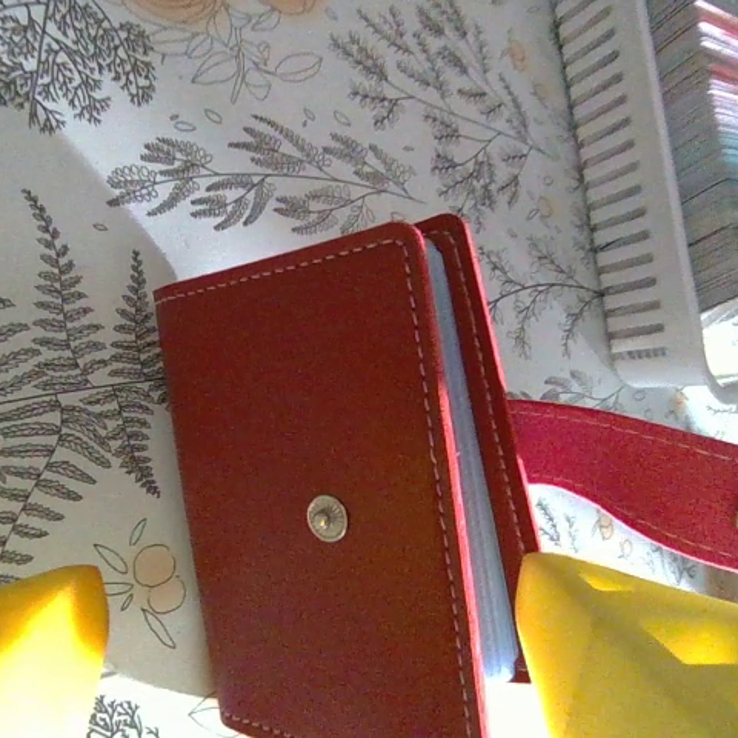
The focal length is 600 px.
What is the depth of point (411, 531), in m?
0.107
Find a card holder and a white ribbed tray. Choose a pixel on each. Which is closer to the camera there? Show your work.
Card holder: pixel (311, 509), depth ≈ 12.0 cm
White ribbed tray: pixel (618, 202), depth ≈ 25.5 cm
Comparison: 12.0 < 25.5
Closer to the camera: card holder
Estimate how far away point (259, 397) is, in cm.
12.6
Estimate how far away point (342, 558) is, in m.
0.116
